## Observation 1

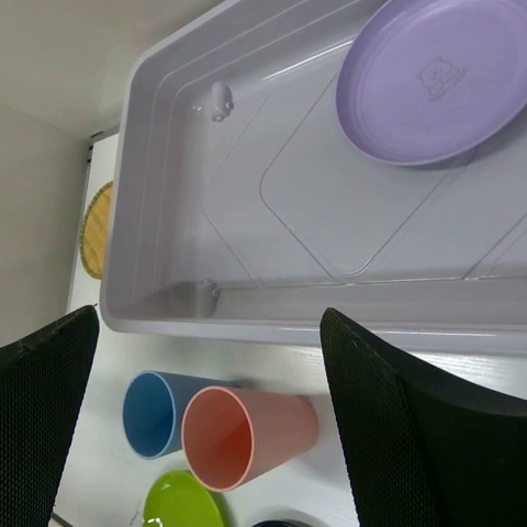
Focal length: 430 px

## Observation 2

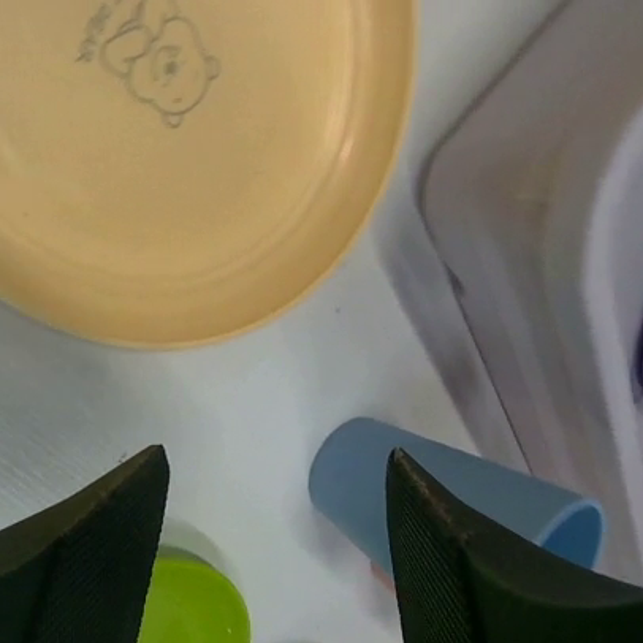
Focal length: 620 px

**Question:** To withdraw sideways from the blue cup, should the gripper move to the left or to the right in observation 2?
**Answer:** left

